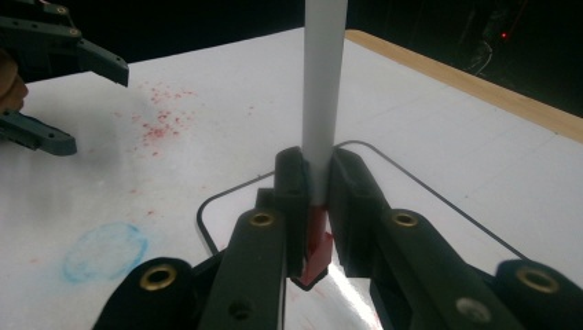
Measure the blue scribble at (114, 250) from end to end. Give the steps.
True size ~ 4.9 cm
Endpoints: (66, 256), (146, 247)
Apparent size = sqrt((146 - 66)**2 + (256 - 247)**2) = 81 px
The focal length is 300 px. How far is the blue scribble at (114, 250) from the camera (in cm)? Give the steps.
Distance from the camera = focal length * true size / apparent size = 300 * 4.9 / 81 = 18.1 cm
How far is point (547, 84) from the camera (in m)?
1.417
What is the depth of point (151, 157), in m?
0.258
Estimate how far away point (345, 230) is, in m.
0.080
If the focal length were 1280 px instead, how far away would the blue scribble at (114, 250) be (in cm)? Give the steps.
Distance from the camera = focal length * true size / apparent size = 1280 * 4.9 / 81 = 77.4 cm
